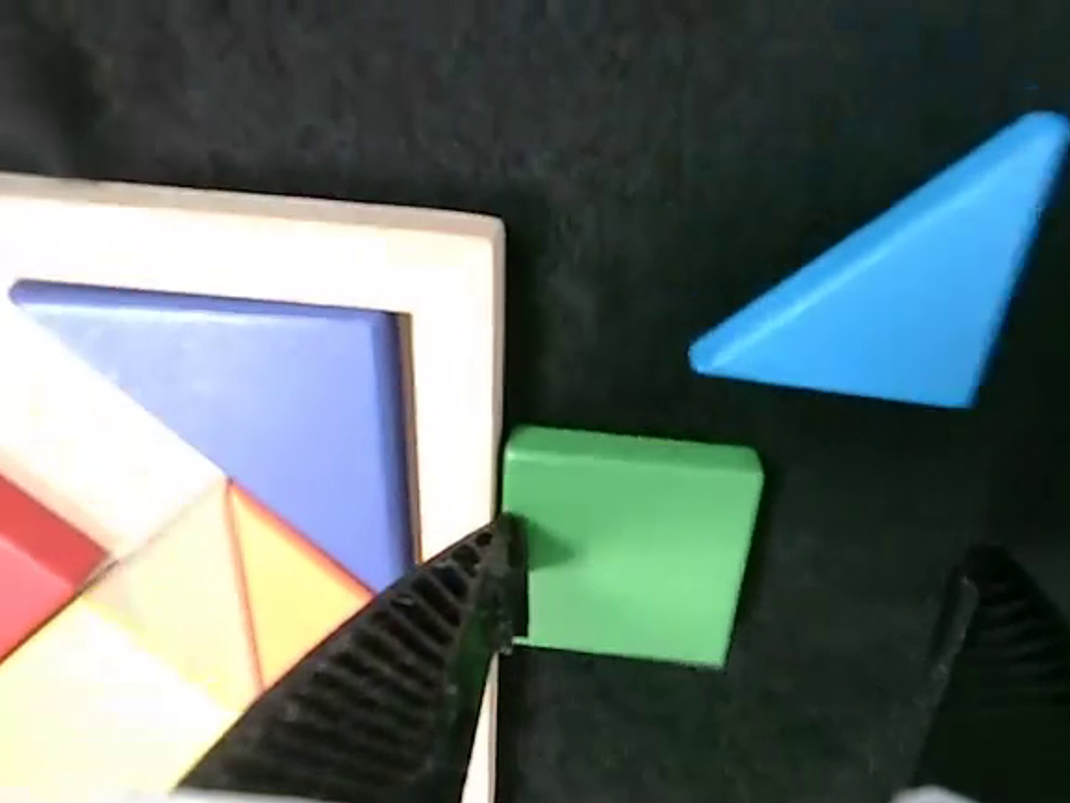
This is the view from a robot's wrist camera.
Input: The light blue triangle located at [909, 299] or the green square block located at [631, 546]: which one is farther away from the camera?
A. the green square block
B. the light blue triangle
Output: A. the green square block
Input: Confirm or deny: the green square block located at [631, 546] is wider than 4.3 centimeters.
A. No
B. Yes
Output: A. No
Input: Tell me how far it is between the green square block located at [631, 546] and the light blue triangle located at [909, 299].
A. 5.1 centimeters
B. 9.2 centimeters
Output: A. 5.1 centimeters
